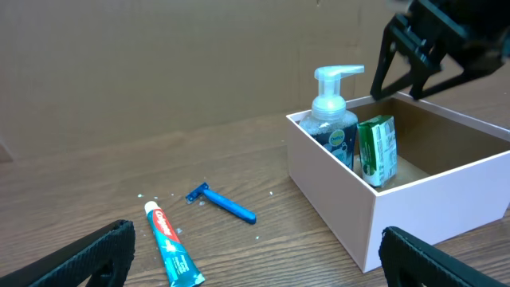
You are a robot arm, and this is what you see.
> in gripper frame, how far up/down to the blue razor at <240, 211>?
down: 0.155 m
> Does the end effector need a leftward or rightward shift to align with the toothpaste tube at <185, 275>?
left
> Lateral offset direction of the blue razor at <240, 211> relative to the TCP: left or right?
left
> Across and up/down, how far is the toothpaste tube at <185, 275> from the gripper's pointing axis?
left: 0.073 m, down: 0.166 m
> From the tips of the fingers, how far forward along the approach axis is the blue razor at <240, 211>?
0.194 m
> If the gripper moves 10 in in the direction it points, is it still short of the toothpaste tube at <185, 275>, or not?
no
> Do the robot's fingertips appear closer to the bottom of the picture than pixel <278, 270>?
no
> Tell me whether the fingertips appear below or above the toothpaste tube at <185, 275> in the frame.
above
